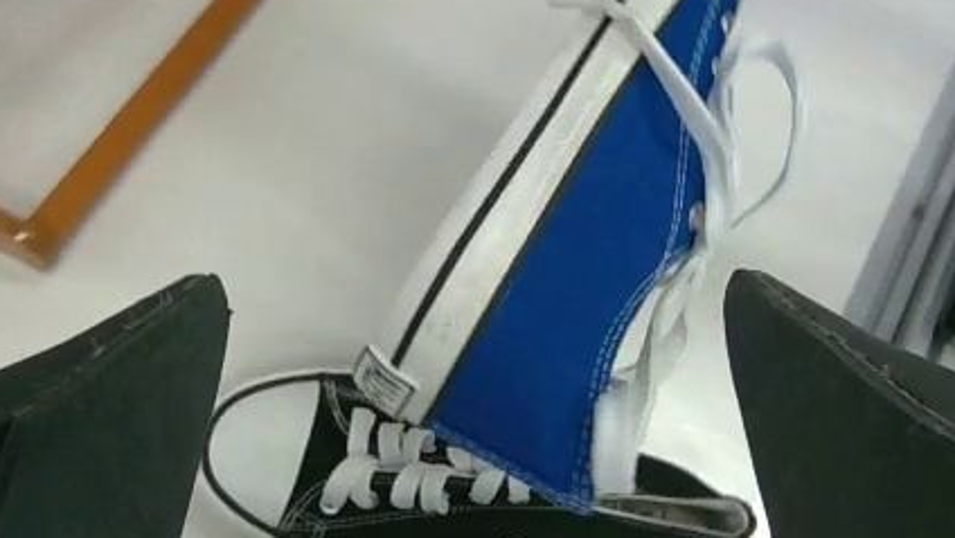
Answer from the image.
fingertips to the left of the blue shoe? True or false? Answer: True.
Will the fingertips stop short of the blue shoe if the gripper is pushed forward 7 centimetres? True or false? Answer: False.
